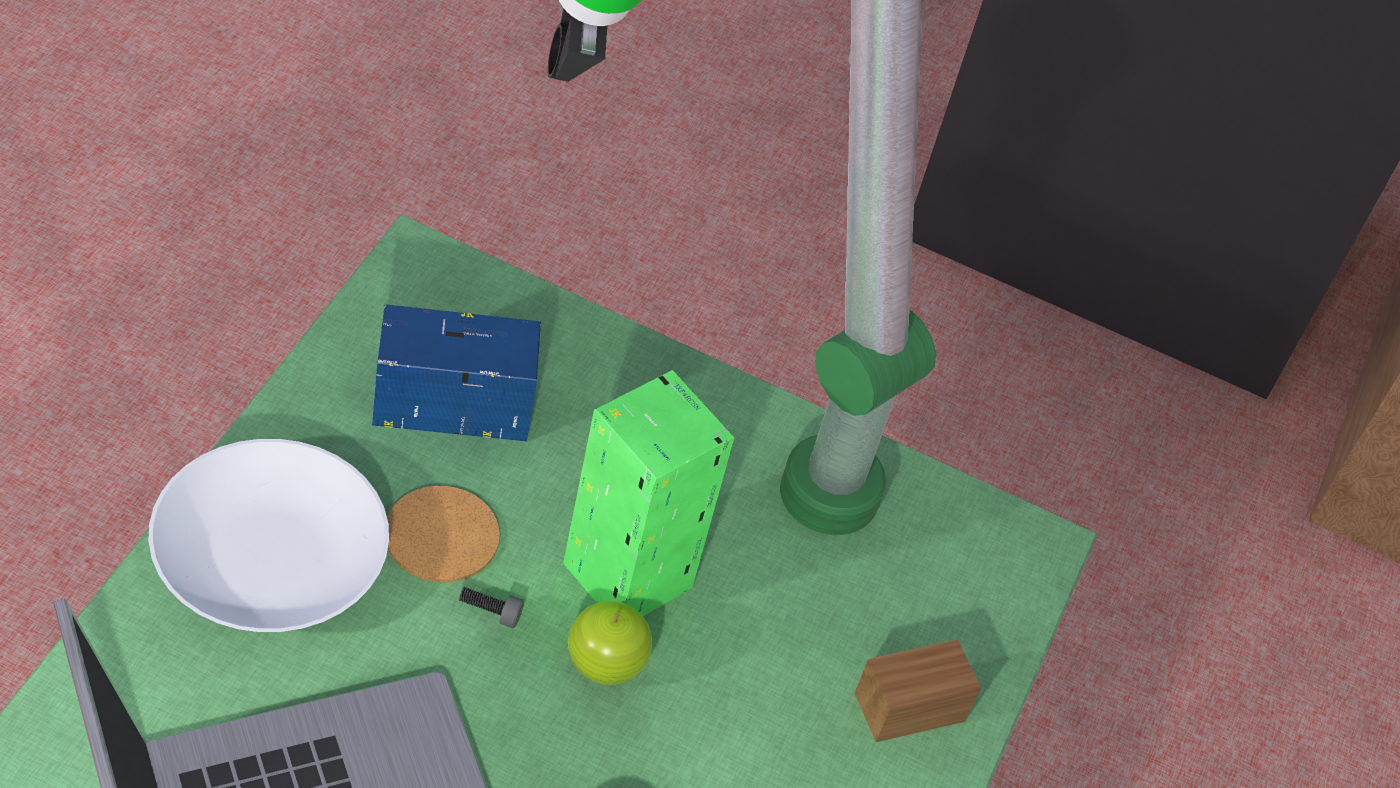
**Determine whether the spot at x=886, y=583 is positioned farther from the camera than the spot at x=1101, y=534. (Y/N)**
N

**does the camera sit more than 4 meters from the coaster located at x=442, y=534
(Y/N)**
N

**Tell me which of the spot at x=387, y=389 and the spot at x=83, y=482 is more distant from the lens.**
the spot at x=83, y=482

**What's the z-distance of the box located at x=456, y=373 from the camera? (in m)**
approx. 1.77 meters

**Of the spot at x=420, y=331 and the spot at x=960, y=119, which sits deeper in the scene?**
the spot at x=960, y=119

